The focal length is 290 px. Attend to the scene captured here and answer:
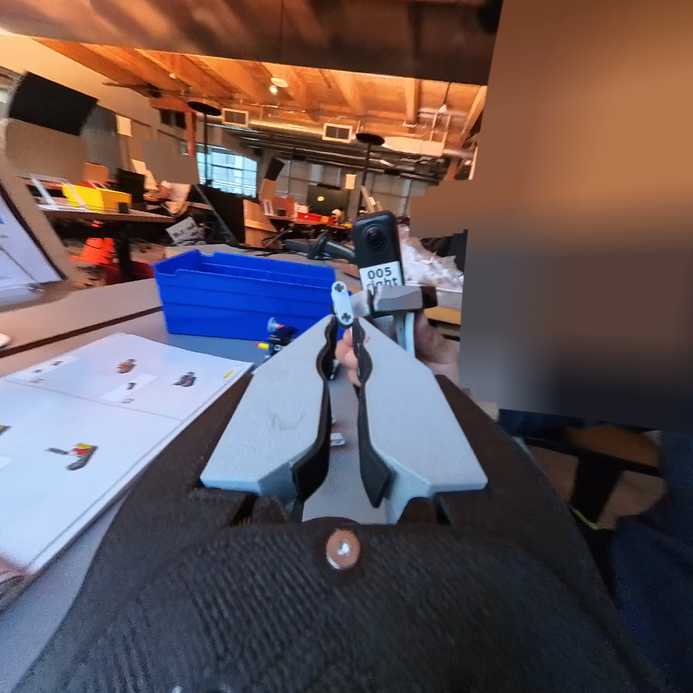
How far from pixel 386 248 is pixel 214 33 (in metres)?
4.97

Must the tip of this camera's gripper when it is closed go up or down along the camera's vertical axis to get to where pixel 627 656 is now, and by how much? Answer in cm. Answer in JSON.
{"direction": "down", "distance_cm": 6.0}

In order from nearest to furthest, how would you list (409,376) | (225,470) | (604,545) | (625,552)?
(225,470)
(409,376)
(625,552)
(604,545)

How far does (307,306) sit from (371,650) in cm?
42.8

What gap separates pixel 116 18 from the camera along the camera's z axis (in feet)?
11.63

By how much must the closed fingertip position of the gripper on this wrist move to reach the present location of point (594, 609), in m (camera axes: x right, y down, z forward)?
(0.040, 0.057, -0.106)

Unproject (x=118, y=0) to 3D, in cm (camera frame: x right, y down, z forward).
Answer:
(-271.7, -411.9, 346.5)

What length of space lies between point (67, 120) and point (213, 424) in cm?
208.2

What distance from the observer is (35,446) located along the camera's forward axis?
0.22 meters

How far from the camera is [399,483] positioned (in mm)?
68

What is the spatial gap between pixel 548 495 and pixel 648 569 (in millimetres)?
266

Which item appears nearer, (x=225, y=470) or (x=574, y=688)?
(x=574, y=688)

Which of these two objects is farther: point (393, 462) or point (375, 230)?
point (375, 230)

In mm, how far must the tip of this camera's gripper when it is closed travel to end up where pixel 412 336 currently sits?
57

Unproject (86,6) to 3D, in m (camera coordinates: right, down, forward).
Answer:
(-3.198, -4.178, 3.571)

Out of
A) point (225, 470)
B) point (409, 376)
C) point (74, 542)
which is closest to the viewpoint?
point (225, 470)

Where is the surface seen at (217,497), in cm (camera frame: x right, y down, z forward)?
(-2.7, 3.2, 6.1)

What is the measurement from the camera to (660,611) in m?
0.19

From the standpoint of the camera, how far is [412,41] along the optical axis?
304.8 cm

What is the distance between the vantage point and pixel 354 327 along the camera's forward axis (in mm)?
126

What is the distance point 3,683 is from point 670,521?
1.314 ft

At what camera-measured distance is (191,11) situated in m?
3.34

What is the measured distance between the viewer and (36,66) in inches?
169.02

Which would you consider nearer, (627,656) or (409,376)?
(627,656)

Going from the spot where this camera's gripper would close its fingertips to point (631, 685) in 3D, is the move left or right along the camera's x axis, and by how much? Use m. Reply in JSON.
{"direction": "right", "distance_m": 0.038}

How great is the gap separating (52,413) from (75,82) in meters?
7.42

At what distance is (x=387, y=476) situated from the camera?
6.9cm
